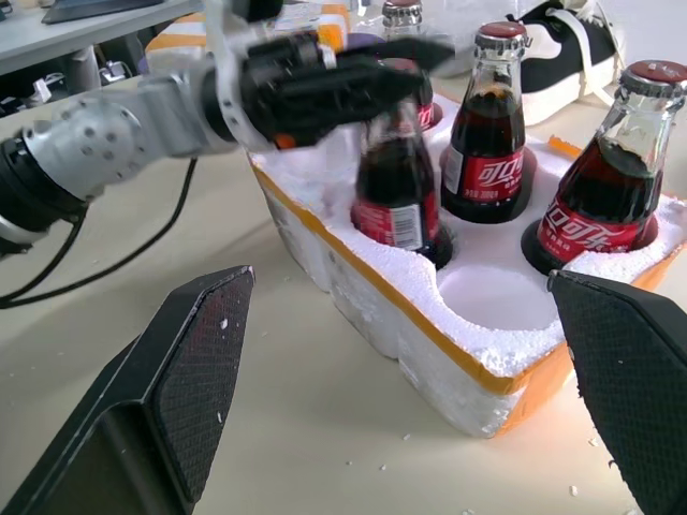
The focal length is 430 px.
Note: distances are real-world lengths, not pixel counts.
The distance separating the spot at 552,158 and the spot at 511,470 is roughly 0.201 m.
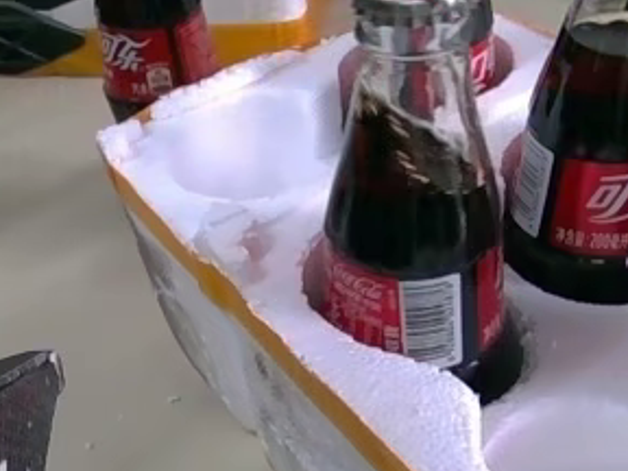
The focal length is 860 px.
The distance separating the spot at 317,62 and the spot at 380,371 is roughly 0.173 m.
